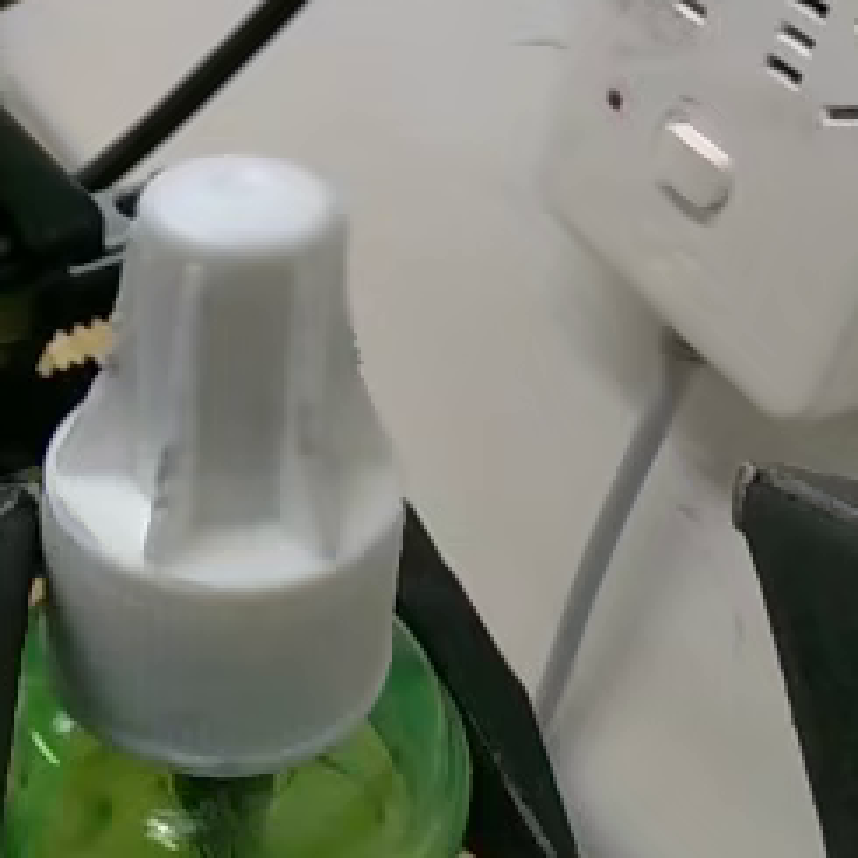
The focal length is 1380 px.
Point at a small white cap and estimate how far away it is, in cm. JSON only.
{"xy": [222, 478], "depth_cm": 10.0}
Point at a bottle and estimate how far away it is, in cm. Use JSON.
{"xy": [236, 782], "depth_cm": 11.0}
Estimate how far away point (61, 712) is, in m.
0.113
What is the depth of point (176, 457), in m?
0.099
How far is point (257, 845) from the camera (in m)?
0.112
